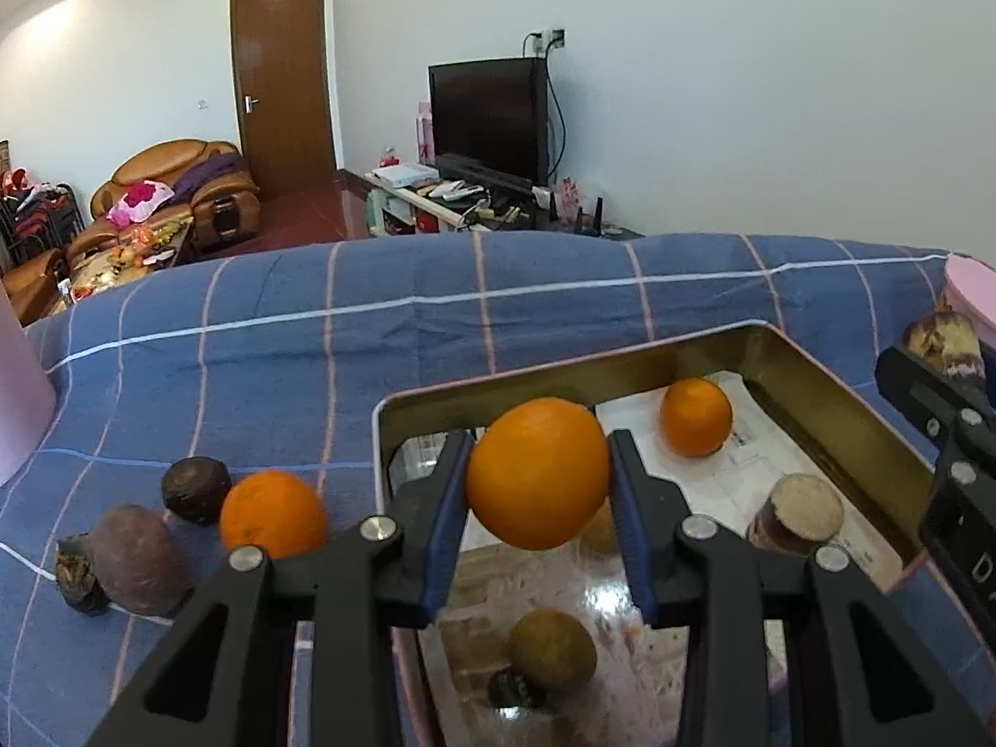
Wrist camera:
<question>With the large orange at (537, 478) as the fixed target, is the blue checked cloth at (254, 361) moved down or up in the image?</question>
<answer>Down</answer>
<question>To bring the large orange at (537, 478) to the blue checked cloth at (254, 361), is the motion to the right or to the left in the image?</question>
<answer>Left</answer>
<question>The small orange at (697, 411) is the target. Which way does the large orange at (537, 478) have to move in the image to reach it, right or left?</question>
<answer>Right</answer>
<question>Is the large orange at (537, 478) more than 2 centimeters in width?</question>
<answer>Yes</answer>
